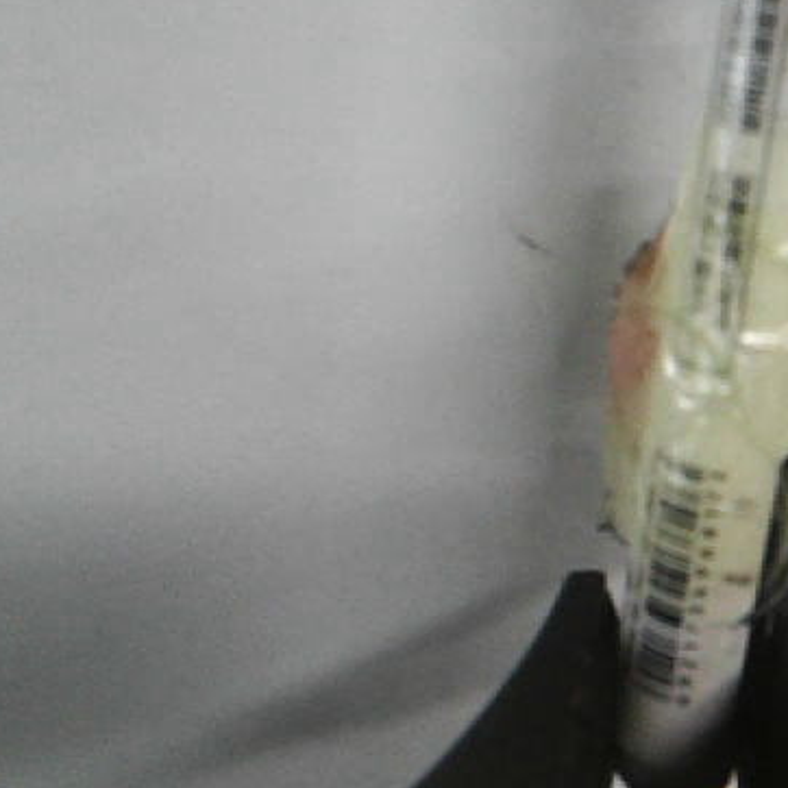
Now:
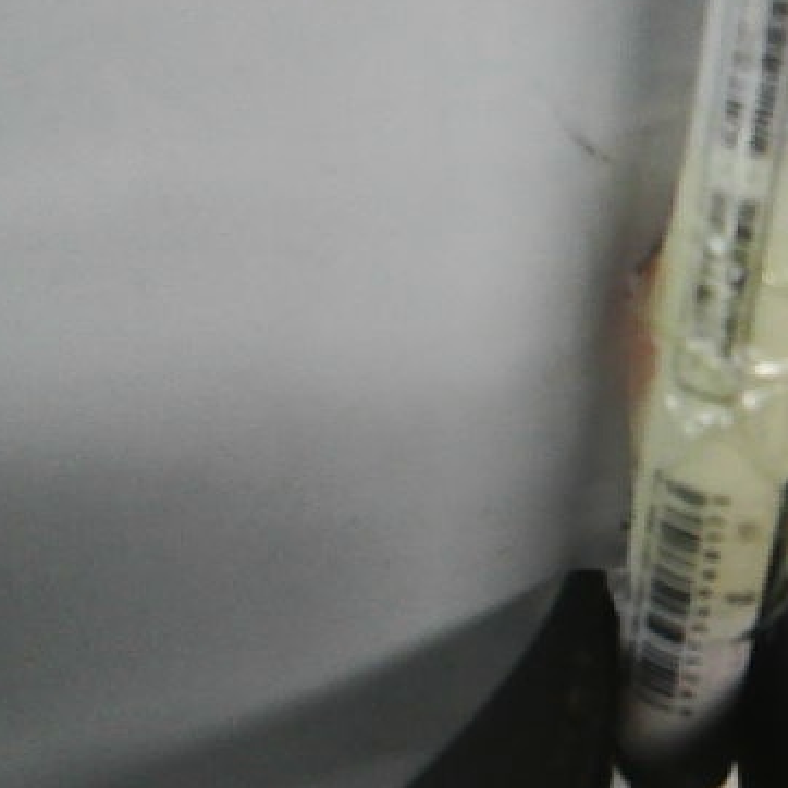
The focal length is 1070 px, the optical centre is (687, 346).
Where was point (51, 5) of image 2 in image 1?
[169, 123]
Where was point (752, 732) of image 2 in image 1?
on the gripper
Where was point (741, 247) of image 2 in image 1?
moved
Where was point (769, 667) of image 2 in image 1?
on the gripper
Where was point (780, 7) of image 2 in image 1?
moved
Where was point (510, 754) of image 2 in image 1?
on the gripper
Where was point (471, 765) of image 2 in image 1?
on the gripper
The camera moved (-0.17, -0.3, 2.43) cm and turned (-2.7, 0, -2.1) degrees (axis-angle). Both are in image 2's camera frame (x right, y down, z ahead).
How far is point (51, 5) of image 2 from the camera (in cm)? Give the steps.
In image 1: (169, 123)
Lens distortion: too large to triangulate
Depth ≈ 8.6 cm
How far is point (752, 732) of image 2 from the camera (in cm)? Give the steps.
In image 1: it moves with the camera, so can't triangulate
Depth ≈ 10.2 cm
